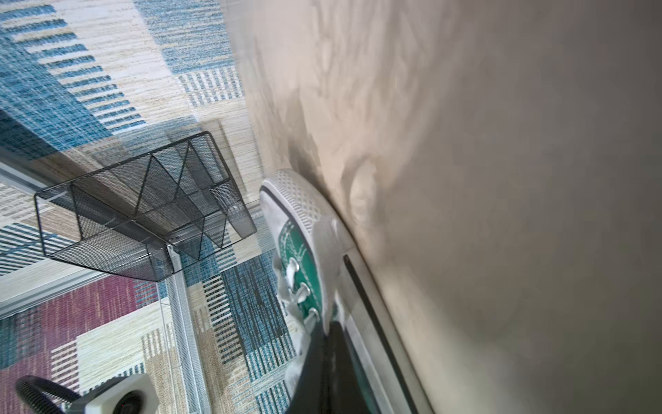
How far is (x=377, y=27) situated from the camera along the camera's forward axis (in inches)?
2.36

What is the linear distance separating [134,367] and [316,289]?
2.720ft

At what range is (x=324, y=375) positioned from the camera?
0.221ft

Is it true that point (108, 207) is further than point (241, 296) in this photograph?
No

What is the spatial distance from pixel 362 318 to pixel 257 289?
0.723 meters

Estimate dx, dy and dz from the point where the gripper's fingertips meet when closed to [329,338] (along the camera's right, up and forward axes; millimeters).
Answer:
(2, 6, -13)

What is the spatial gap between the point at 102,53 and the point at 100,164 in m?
0.228

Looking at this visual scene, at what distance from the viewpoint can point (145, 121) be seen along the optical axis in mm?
442

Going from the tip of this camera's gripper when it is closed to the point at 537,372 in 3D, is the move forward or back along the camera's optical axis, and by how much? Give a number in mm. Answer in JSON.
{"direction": "back", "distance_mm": 42}

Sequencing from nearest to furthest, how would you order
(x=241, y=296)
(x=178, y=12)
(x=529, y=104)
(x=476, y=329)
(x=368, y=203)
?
(x=529, y=104) → (x=476, y=329) → (x=368, y=203) → (x=178, y=12) → (x=241, y=296)

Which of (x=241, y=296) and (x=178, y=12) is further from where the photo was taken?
(x=241, y=296)

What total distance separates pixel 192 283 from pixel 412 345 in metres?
0.826

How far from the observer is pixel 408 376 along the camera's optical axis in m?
0.118

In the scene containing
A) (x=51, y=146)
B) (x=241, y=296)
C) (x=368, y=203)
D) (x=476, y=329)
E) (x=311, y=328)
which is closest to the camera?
(x=476, y=329)

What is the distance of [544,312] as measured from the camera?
46mm

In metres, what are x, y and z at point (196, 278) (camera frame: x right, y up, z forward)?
(-0.432, -0.229, 0.769)

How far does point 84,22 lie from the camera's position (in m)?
0.303

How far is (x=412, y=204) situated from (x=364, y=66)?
0.042m

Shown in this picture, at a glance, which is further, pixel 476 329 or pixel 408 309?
pixel 408 309

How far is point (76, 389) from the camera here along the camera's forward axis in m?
0.622

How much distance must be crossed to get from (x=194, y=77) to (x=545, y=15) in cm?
50.4

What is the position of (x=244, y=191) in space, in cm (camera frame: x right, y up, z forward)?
(-26.8, 3.9, 75.9)

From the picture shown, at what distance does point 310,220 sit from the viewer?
14.0 centimetres

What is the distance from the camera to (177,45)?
0.365 meters

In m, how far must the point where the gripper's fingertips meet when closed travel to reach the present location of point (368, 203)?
0.055

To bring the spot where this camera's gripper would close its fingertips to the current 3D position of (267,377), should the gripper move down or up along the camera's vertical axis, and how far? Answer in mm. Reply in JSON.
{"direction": "down", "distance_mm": 422}

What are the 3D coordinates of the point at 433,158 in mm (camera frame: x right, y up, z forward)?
(27, 11, 58)
